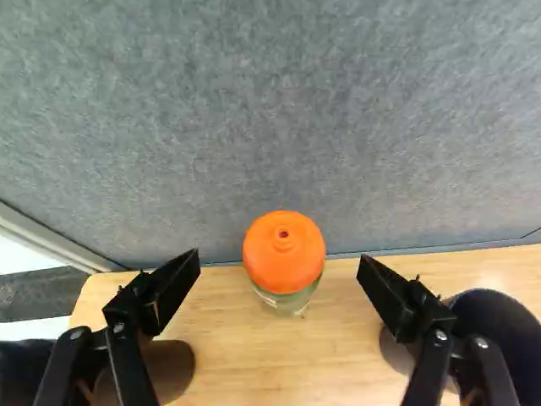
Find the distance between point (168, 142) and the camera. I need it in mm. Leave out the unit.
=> 171
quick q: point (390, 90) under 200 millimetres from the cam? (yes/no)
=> yes
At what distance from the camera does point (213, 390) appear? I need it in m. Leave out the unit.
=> 0.272
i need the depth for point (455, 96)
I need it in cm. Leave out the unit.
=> 15.3
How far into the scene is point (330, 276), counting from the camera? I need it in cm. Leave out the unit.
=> 35.0
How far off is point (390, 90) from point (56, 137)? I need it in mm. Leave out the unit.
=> 263
